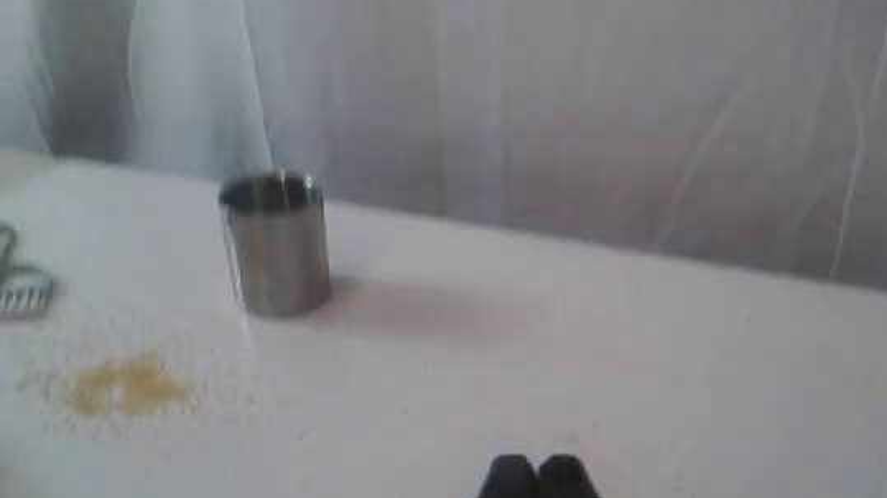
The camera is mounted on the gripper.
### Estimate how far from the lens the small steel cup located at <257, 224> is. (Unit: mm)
about 561mm

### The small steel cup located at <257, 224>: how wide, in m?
about 0.067m

